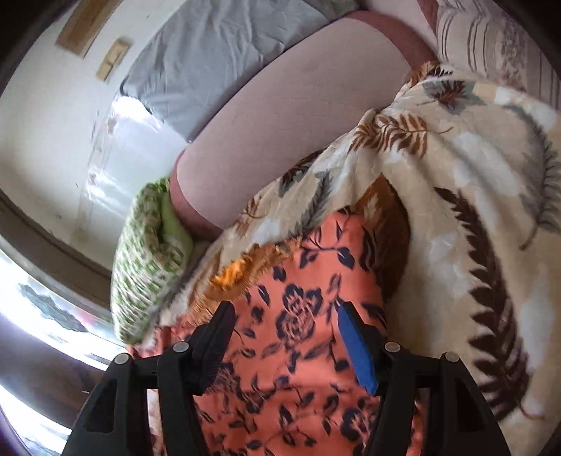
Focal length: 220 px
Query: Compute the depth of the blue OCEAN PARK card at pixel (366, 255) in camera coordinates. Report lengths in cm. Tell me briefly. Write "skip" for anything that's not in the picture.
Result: skip
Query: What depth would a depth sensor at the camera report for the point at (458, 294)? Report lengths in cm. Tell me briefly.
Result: Relative to the camera, the point at (458, 294) sits at a depth of 13.1 centimeters.
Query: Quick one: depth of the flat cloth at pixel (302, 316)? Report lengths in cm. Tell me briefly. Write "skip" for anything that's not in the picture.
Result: Measured from the camera, the flat cloth at pixel (302, 316) is 21.2 centimeters away.
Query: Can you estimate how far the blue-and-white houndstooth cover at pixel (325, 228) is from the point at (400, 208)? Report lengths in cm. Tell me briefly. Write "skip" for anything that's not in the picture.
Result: skip
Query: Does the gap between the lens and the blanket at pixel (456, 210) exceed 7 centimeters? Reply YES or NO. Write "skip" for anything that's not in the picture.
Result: YES
